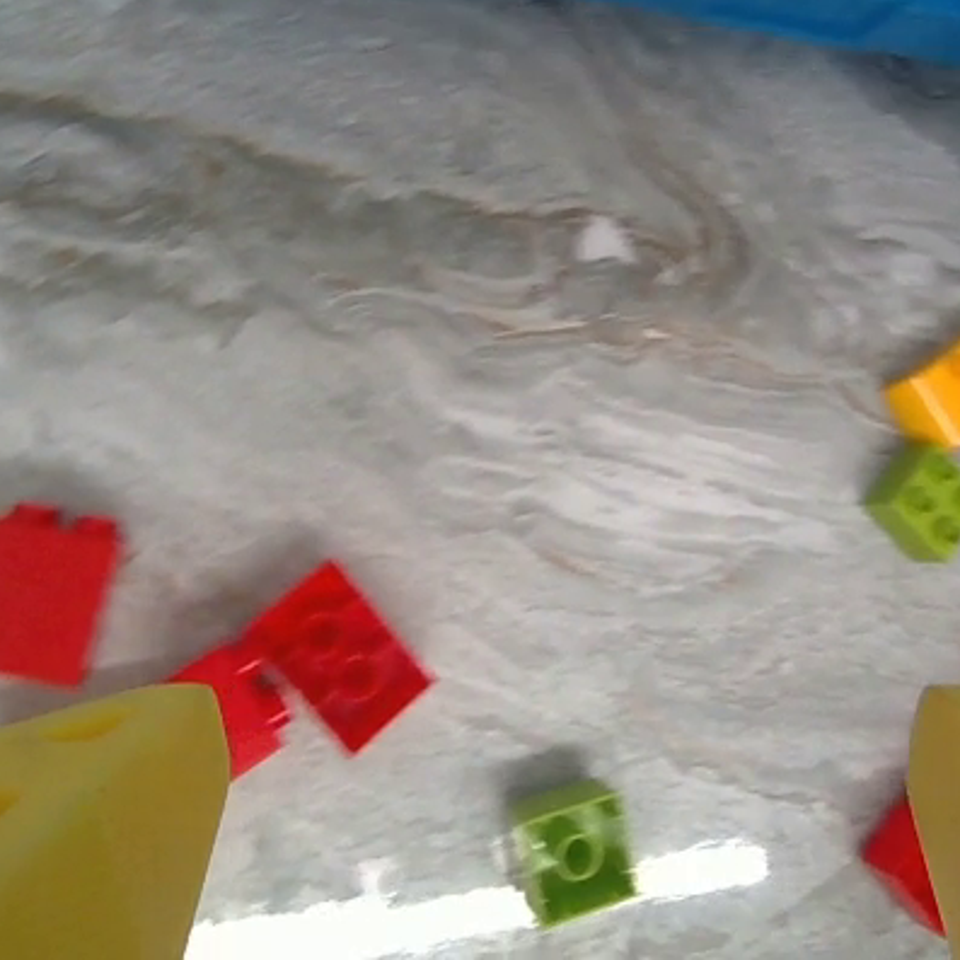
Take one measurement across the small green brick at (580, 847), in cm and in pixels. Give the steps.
Real size ≈ 3.5 cm
Endpoints: (518, 868), (628, 831)
Size in pixels = √((628 - 518)² + (868 - 831)²) = 116 px
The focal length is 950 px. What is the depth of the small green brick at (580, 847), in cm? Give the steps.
Depth = focal length · real size / size in pixels = 950 · 3.5 / 116 = 28.7 cm
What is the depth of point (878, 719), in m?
0.347
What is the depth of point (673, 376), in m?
0.340
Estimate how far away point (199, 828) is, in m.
0.089
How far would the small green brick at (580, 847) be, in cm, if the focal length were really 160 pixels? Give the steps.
Depth = focal length · real size / size in pixels = 160 · 3.5 / 116 = 4.8 cm
